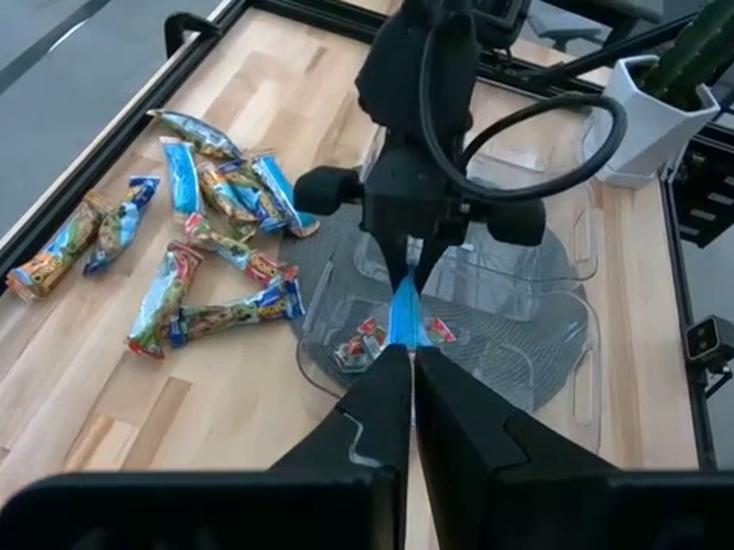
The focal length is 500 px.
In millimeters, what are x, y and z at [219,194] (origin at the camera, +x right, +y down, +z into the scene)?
(-154, -83, 515)

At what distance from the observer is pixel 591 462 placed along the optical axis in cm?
6.0

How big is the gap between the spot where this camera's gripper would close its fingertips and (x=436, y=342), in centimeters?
39.0

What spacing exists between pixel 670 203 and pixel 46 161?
5.213 ft

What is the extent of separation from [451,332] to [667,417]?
252mm

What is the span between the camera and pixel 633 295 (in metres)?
0.591

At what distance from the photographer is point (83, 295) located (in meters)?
0.454

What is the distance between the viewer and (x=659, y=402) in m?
0.528

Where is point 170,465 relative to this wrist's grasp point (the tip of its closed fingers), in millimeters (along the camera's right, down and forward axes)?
(-172, 137, 294)

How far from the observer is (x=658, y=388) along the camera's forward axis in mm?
536

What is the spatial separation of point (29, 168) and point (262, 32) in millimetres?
1135

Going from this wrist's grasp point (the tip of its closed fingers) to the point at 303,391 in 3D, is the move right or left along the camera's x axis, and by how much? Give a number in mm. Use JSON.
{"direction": "left", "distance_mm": 69}

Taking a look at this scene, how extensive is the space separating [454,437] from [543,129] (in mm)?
710

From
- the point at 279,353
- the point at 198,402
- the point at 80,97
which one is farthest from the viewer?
the point at 80,97

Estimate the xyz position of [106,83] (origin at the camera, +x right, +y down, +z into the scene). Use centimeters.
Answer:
(-86.5, -63.6, 163.4)

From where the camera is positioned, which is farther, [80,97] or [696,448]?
[80,97]

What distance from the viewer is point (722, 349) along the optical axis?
0.534 metres

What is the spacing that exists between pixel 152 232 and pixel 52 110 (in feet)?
4.530

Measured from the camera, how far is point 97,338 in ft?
1.437

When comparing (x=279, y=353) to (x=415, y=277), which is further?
(x=279, y=353)

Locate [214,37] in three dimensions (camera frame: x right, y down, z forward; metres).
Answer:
(-0.199, -0.310, 0.645)

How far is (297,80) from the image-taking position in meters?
0.642

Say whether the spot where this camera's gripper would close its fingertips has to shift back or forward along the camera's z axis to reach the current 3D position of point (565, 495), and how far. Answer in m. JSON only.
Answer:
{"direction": "back", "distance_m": 0.068}

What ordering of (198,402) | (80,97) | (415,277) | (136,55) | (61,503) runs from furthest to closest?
(136,55), (80,97), (198,402), (415,277), (61,503)

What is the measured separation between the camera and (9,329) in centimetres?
42.6

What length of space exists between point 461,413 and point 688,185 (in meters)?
0.991

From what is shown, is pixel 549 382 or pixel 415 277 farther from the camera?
pixel 549 382
